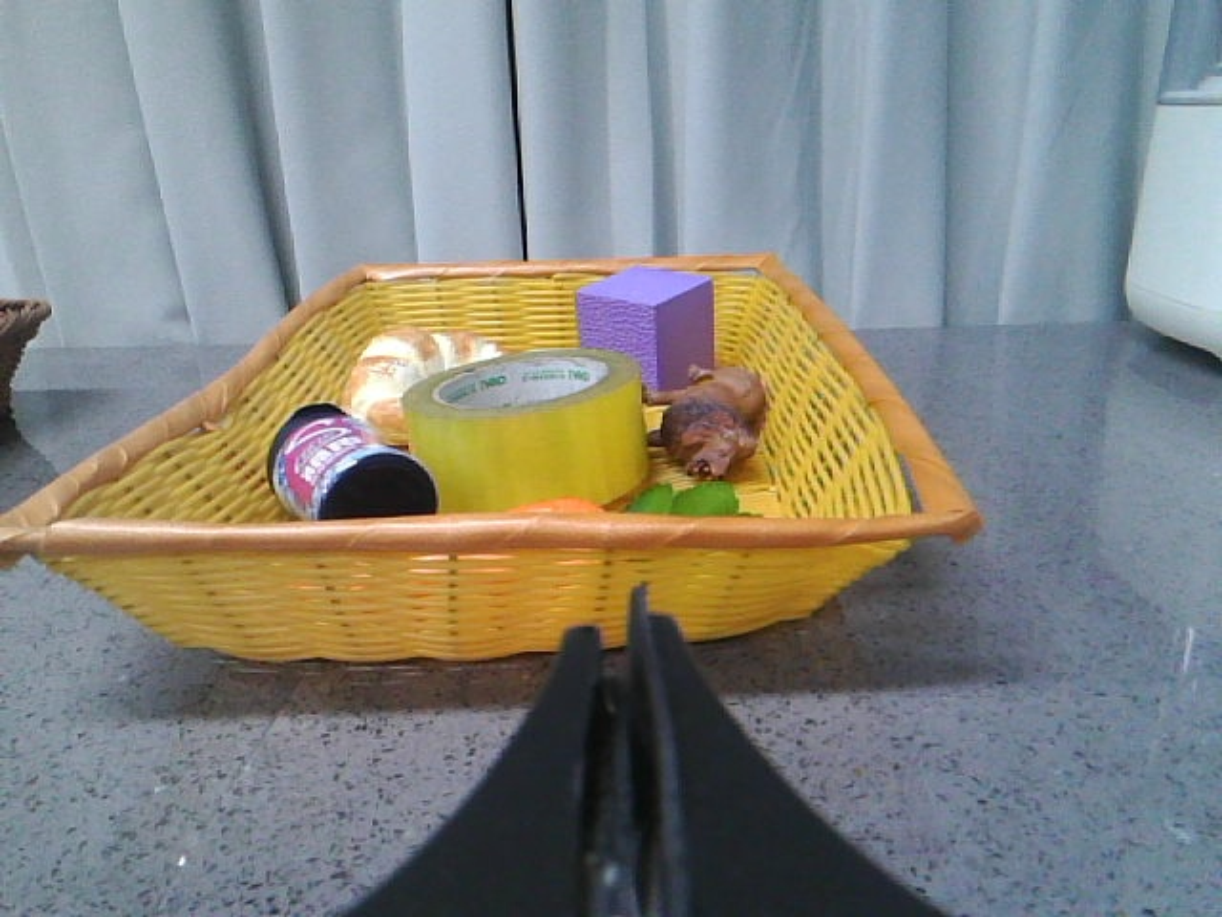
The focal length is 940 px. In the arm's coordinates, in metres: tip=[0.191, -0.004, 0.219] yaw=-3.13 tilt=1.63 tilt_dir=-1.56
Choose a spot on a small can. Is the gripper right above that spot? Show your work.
Small can: pixel (340, 469)
Where the gripper would land: below the picture
Error right in the picture ≈ -0.106 m
Error up in the picture ≈ 0.226 m
Picture right, in the arm's axes = (cos(yaw), sin(yaw)) = (cos(-3.13), sin(-3.13)) = (-1.000, -0.012)
Picture up, in the arm's axes = (-sin(yaw), cos(yaw)) = (0.012, -1.000)
Move = error right · picture right + error up · picture up = -0.106 · (-1.000, -0.012) + 0.226 · (0.012, -1.000) = (0.109, -0.225) m
New position = tip + move = (0.191, -0.004) + (0.109, -0.225) = (0.300, -0.229) m
Length of the move = √(0.109² + (-0.225)²) = 0.250 m
Lined up (within 0.02 m)? 0.250 ≥ 0.02, so no
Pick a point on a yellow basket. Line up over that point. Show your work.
Yellow basket: pixel (480, 575)
Where the gripper would land: below the picture
Error right in the picture ≈ -0.044 m
Error up in the picture ≈ 0.147 m
Picture right, in the arm's axes = (cos(yaw), sin(yaw)) = (cos(-3.13), sin(-3.13)) = (-1.000, -0.012)
Picture up, in the arm's axes = (-sin(yaw), cos(yaw)) = (0.012, -1.000)
Move = error right · picture right + error up · picture up = -0.044 · (-1.000, -0.012) + 0.147 · (0.012, -1.000) = (0.046, -0.146) m
New position = tip + move = (0.191, -0.004) + (0.046, -0.146) = (0.237, -0.150) m
Length of the move = √(0.046² + (-0.146)²) = 0.153 m
Lined up to begin with (within 0.02 m)? 0.153 ≥ 0.02, so no
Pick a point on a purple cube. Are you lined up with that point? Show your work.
Purple cube: pixel (648, 321)
Where the gripper would land: below the picture
Error right in the picture ≈ 0.015 m
Error up in the picture ≈ 0.416 m
Picture right, in the arm's axes = (cos(yaw), sin(yaw)) = (cos(-3.13), sin(-3.13)) = (-1.000, -0.012)
Picture up, in the arm's axes = (-sin(yaw), cos(yaw)) = (0.012, -1.000)
Move = error right · picture right + error up · picture up = 0.015 · (-1.000, -0.012) + 0.416 · (0.012, -1.000) = (-0.010, -0.416) m
New position = tip + move = (0.191, -0.004) + (-0.010, -0.416) = (0.181, -0.420) m
Length of the move = √((-0.010)² + (-0.416)²) = 0.416 m
Lined up (within 0.02 m)? 0.416 ≥ 0.02, so no
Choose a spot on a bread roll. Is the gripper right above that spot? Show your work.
Bread roll: pixel (405, 365)
Where the gripper would land: below the picture
Error right in the picture ≈ -0.116 m
Error up in the picture ≈ 0.383 m
Picture right, in the arm's axes = (cos(yaw), sin(yaw)) = (cos(-3.13), sin(-3.13)) = (-1.000, -0.012)
Picture up, in the arm's axes = (-sin(yaw), cos(yaw)) = (0.012, -1.000)
Move = error right · picture right + error up · picture up = -0.116 · (-1.000, -0.012) + 0.383 · (0.012, -1.000) = (0.121, -0.382) m
New position = tip + move = (0.191, -0.004) + (0.121, -0.382) = (0.312, -0.386) m
Length of the move = √(0.121² + (-0.382)²) = 0.401 m
Lined up (within 0.02 m)? 0.401 ≥ 0.02, so no
